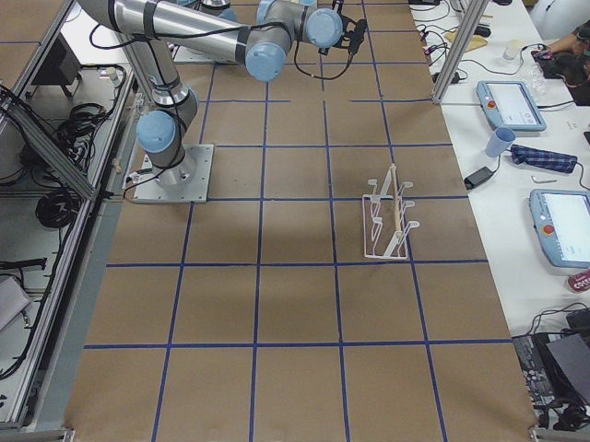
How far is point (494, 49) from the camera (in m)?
1.706
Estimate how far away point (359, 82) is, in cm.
147.1
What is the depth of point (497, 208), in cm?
124.5
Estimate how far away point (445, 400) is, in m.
0.872
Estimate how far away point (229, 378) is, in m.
0.905
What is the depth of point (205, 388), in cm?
89.2
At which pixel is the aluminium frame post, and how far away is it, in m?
(468, 28), 1.130 m
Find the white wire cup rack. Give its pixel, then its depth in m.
(385, 228), 1.118 m
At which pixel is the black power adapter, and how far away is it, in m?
(478, 177), 1.288 m
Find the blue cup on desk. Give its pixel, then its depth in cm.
(501, 140), 129.7 cm
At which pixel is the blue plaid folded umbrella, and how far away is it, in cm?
(520, 154), 133.0 cm
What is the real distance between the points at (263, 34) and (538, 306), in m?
1.119
